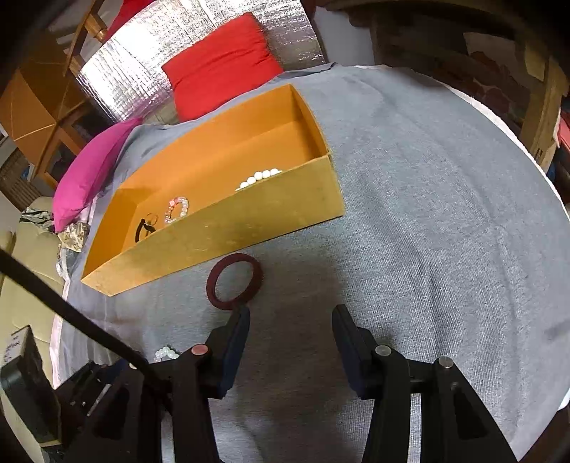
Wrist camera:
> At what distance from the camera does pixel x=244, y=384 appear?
About 0.135 metres.
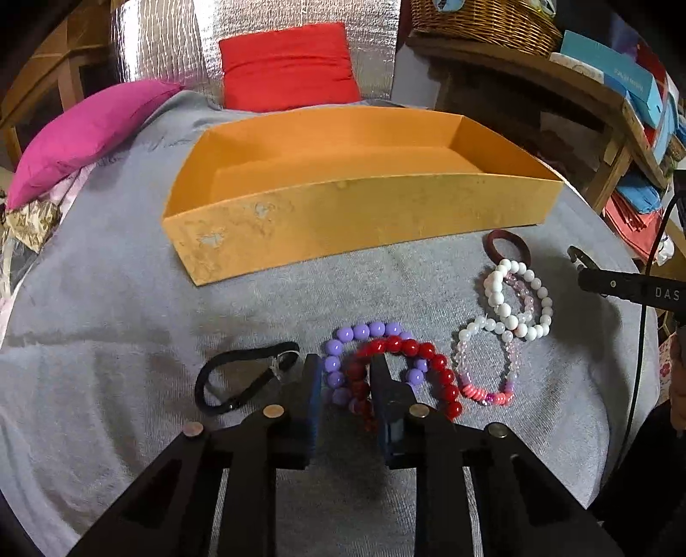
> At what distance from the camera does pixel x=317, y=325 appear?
About 0.157 metres.
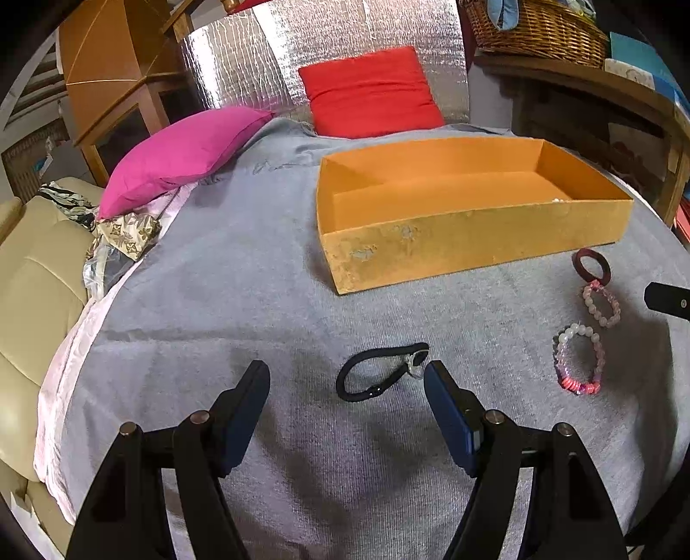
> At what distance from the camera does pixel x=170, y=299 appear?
About 0.280 metres.
